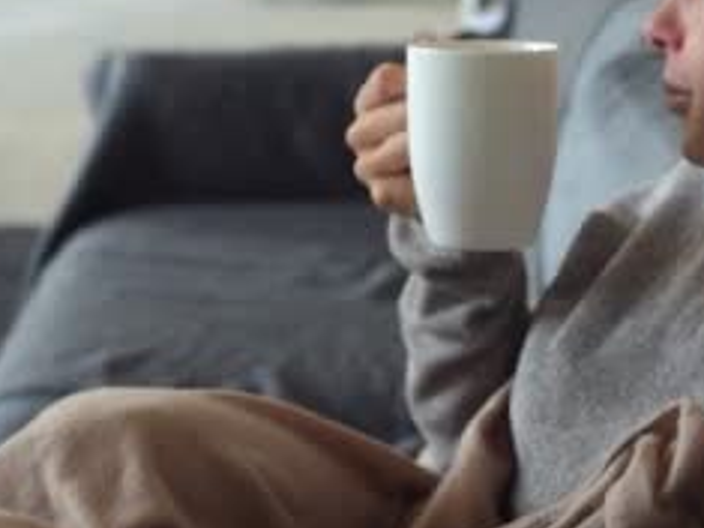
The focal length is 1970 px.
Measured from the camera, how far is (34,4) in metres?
6.62

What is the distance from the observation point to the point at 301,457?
129cm

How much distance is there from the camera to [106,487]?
1.19m

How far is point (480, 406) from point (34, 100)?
380cm

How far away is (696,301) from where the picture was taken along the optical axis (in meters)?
1.20

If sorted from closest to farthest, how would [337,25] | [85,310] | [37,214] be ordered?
[85,310], [37,214], [337,25]

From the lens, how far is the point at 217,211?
8.61 ft

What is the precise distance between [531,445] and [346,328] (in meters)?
0.87

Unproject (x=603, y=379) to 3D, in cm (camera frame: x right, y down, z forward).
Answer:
(16, 7, 124)

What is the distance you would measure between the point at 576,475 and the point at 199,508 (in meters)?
0.23

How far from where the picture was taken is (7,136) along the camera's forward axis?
4631mm

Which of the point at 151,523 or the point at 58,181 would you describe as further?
the point at 58,181

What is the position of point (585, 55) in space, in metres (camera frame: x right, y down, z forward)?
(0.27, -0.24, 2.28)

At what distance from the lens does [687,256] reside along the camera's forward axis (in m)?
1.24

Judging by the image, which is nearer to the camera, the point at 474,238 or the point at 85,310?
the point at 474,238

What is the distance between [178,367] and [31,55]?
3.79 m

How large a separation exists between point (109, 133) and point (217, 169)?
155 mm

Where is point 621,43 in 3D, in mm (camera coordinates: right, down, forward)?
(296, -241, 2158)

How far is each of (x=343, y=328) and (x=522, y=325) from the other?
770mm

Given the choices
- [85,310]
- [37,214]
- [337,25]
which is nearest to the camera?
[85,310]

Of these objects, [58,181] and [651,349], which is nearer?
[651,349]

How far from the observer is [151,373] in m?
1.99

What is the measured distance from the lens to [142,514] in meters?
1.16
